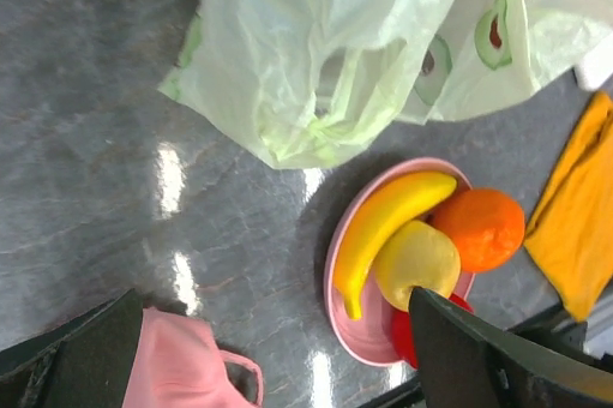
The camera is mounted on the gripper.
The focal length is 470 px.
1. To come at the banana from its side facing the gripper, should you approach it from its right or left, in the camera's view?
left
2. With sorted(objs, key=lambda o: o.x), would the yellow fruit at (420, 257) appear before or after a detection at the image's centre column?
after
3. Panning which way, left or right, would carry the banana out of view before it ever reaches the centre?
left
